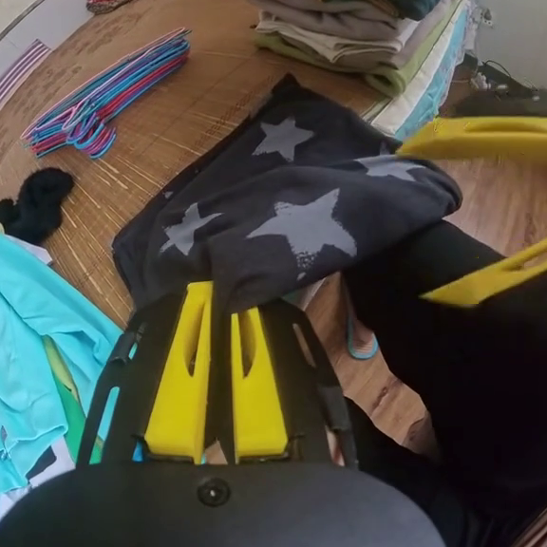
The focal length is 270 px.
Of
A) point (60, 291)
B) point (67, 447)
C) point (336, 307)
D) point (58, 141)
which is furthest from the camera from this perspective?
point (336, 307)

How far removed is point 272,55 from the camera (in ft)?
1.372

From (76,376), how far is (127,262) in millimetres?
157

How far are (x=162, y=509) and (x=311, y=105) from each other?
398 millimetres

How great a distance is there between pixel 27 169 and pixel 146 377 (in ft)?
2.664

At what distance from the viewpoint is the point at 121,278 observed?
1.036ft

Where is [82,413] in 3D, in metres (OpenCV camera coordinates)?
(-0.211, 0.161, 0.227)

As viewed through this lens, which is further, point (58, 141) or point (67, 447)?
point (58, 141)

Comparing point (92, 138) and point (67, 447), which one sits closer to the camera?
point (67, 447)

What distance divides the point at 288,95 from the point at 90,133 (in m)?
0.339

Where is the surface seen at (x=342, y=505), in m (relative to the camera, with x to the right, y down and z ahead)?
(0.017, 0.048, 0.043)

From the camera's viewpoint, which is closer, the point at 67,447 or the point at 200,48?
the point at 67,447

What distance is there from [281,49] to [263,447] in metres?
0.562

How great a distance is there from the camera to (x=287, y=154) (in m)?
0.305

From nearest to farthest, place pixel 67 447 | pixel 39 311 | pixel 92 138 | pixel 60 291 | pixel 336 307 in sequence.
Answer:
1. pixel 67 447
2. pixel 39 311
3. pixel 60 291
4. pixel 92 138
5. pixel 336 307

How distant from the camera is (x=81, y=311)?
289 millimetres

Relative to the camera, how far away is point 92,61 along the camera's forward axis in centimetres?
63.2

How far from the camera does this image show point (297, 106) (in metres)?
0.325

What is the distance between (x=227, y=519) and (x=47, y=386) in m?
0.336

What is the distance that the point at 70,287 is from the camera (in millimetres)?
309

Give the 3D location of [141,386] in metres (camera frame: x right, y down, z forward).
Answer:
(-0.038, 0.033, 0.067)

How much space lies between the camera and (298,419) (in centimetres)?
6.7

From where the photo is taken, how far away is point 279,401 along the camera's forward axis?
0.071 meters
